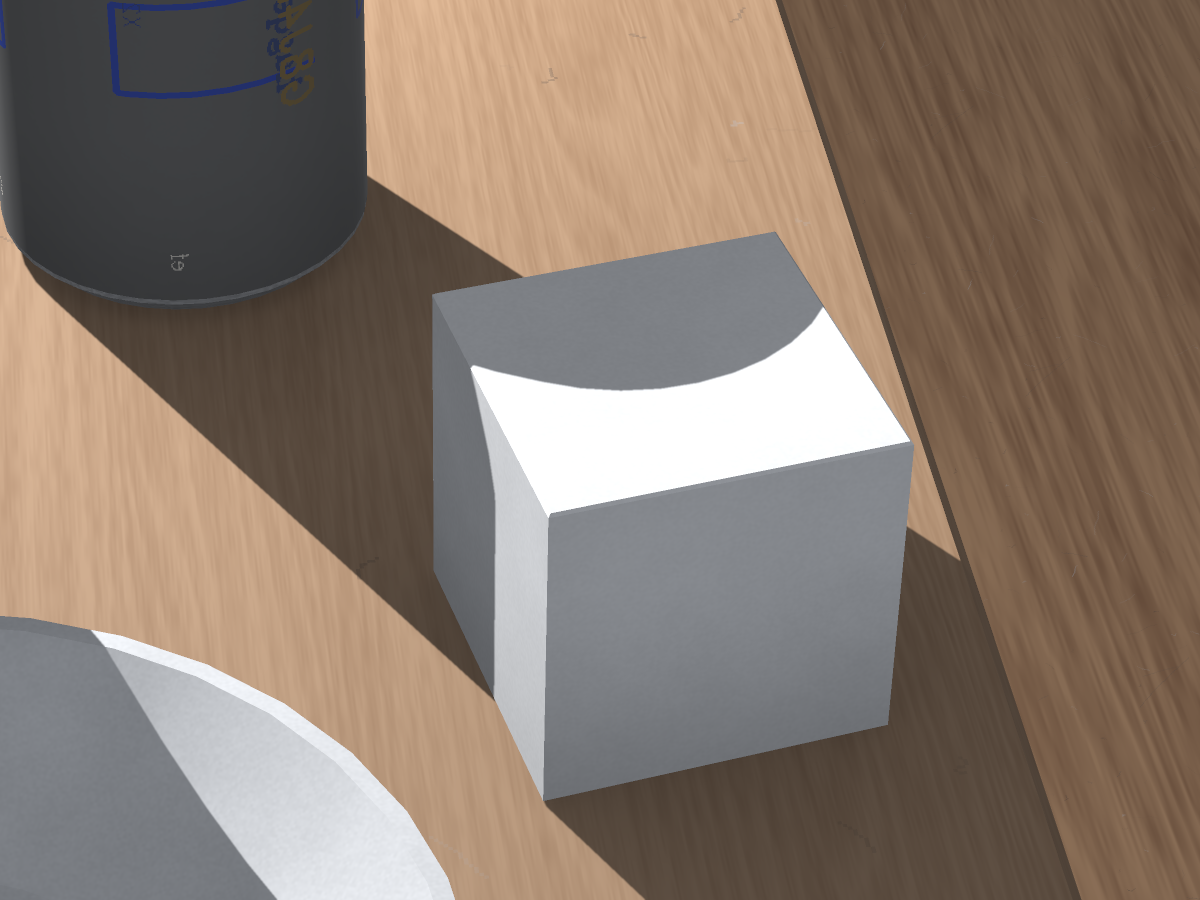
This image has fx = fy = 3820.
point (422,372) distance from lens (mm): 661
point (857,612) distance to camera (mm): 576
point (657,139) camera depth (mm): 719
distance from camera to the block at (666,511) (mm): 550
